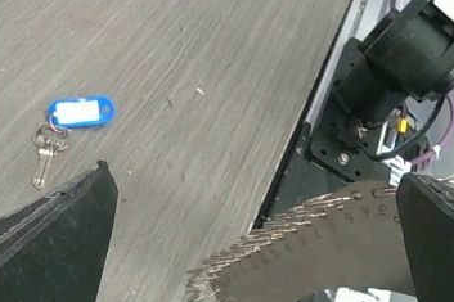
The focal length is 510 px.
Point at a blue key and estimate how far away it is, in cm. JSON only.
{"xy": [70, 113], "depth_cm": 38.1}
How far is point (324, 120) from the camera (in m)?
0.505
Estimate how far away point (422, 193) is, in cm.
13.0
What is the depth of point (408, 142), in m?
0.555
